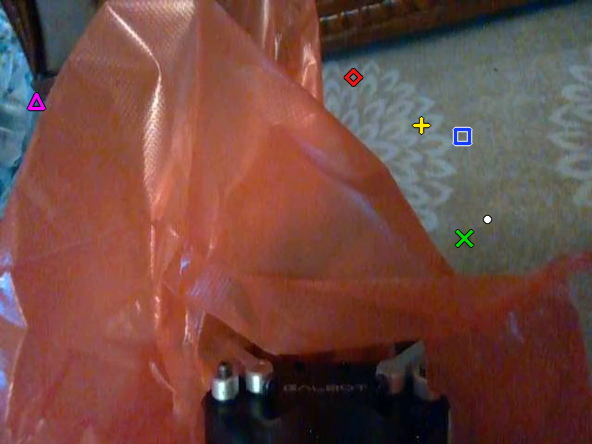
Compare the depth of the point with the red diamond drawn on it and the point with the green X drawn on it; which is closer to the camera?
The point with the green X drawn on it.
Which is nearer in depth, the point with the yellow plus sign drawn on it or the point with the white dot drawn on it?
The point with the white dot drawn on it.
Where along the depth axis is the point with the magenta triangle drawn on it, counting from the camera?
0.730m.
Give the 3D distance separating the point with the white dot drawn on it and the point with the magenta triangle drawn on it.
0.990m.
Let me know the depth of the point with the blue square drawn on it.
0.542m.
